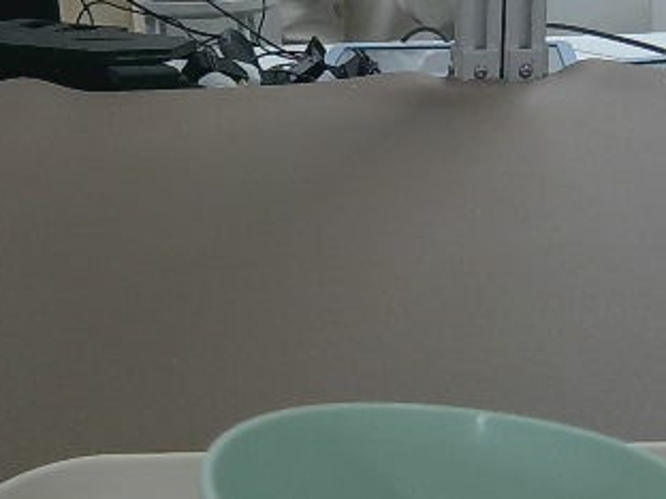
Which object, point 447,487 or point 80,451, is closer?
point 447,487

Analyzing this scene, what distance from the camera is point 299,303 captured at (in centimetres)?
39.0

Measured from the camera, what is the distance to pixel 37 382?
341mm

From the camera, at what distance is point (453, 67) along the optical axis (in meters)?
0.721

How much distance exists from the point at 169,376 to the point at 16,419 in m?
0.051

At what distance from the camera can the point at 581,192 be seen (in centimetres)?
49.9

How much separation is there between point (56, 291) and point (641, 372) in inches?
9.05

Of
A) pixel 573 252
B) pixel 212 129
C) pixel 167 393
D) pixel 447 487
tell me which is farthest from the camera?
pixel 212 129

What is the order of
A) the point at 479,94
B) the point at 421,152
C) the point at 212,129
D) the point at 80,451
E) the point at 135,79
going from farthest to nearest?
1. the point at 135,79
2. the point at 479,94
3. the point at 212,129
4. the point at 421,152
5. the point at 80,451

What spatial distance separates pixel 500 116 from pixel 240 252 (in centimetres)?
26.0

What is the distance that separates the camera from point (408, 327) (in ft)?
1.214

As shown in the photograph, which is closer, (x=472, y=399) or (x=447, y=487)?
(x=447, y=487)

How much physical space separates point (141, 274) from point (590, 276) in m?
0.187

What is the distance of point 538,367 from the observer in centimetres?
33.9

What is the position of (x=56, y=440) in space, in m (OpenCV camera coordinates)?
(-0.084, 0.058, 0.310)

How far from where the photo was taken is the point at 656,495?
0.169m

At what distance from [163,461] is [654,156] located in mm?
375

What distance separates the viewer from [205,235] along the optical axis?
45.9 centimetres

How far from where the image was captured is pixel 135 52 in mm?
755

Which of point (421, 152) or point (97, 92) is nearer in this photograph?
point (421, 152)

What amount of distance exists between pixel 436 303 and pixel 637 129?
0.910 feet

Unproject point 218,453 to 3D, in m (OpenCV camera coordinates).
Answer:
(-0.018, 0.032, 0.162)

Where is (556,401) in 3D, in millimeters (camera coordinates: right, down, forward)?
(71, 49, 319)
